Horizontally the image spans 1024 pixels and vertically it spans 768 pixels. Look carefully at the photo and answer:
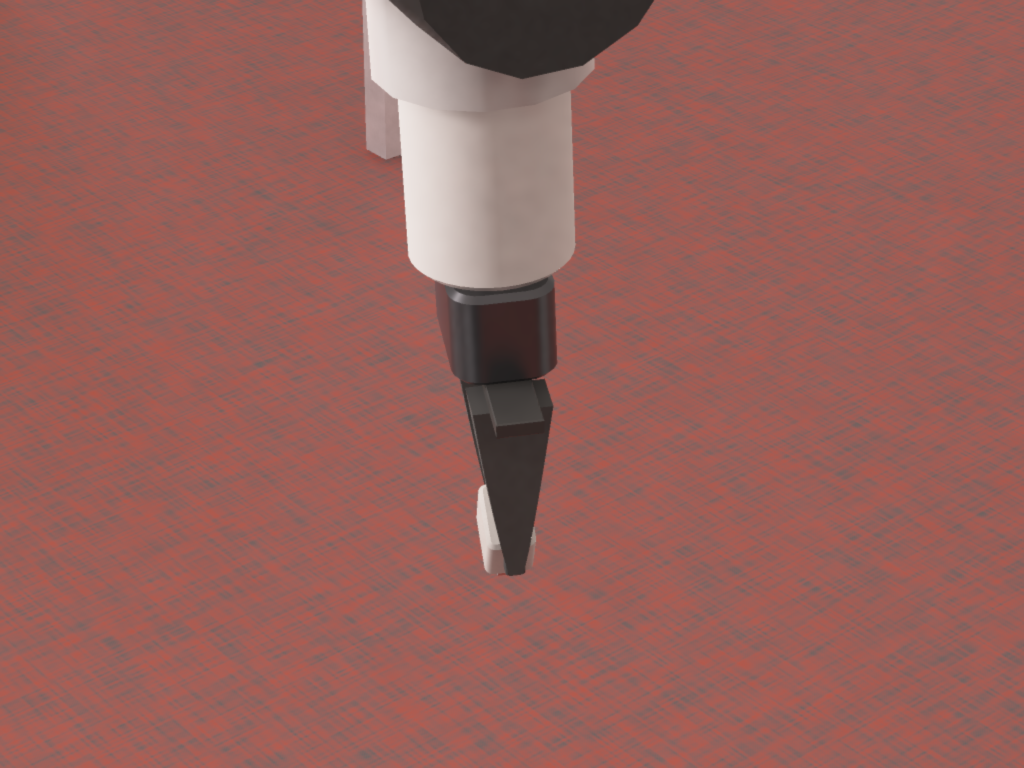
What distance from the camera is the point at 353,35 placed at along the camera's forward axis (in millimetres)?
3788

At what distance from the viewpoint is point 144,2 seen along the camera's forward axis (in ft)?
12.783

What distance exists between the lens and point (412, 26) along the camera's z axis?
875 mm

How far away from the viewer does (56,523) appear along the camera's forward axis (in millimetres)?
2664

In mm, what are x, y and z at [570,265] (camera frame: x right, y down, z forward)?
(72, -145, 3163)

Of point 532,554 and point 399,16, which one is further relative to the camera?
point 532,554

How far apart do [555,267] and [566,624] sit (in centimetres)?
160.0

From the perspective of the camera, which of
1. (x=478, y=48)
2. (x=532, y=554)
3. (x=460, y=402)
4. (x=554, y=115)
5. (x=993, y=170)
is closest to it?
(x=478, y=48)

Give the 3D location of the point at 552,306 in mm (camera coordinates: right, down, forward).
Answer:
(15, -28, 941)

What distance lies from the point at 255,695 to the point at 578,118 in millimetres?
1343

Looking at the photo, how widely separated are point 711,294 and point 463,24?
227.5 centimetres

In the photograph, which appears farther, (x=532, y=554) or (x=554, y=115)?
(x=532, y=554)

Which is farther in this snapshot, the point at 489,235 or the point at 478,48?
the point at 489,235

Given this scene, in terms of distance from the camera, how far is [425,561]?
260.6cm

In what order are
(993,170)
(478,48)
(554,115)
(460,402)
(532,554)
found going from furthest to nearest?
(993,170) → (460,402) → (532,554) → (554,115) → (478,48)

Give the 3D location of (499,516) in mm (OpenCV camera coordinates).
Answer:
(-5, 50, 980)

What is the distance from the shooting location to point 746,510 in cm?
269.0

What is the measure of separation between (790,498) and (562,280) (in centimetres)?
53.8

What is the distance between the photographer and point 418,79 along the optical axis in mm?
885

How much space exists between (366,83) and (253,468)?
2.631 feet

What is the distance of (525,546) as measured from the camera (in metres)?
0.992

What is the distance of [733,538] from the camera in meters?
2.644

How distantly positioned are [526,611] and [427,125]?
5.441ft
